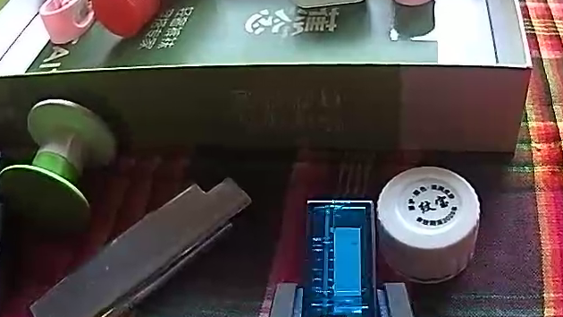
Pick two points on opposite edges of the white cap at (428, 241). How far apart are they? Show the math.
Actual size ≈ 3.1 cm
Edges: (428, 167), (428, 283)
Size in the image = 283 − 167 = 116 px
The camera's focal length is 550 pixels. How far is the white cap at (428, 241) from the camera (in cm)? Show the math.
Depth = focal length × actual size ÷ size in the image = 550 × 3.1 ÷ 116 = 14.7 cm
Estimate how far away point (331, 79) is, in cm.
15.5
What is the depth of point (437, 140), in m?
0.169
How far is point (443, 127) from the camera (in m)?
0.164
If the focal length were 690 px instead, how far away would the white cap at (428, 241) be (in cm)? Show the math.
Depth = focal length × actual size ÷ size in the image = 690 × 3.1 ÷ 116 = 18.4 cm
